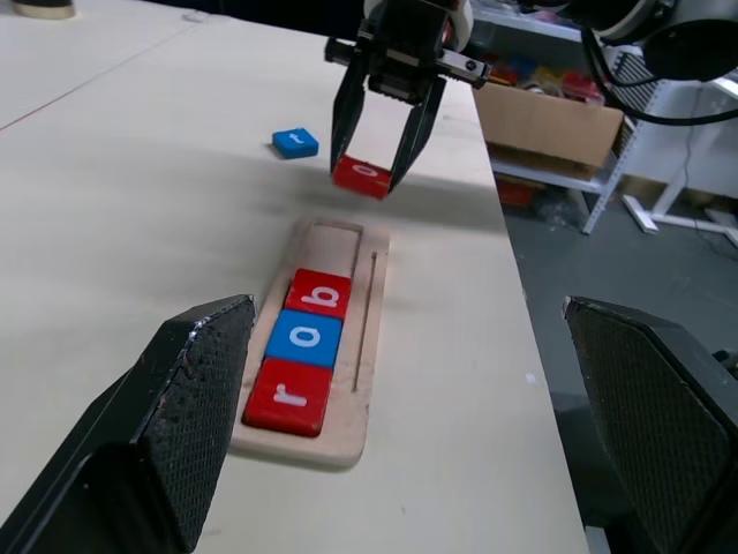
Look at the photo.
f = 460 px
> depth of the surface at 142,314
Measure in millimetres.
Somewhere near 232 millimetres.
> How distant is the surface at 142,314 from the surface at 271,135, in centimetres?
23.9 centimetres
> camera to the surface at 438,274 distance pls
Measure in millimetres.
Depth: 301 millimetres.
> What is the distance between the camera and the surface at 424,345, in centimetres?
It's 24.9 centimetres away.
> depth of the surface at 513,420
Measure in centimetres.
Maybe 22.4 centimetres.
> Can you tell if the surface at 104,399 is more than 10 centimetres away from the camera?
no
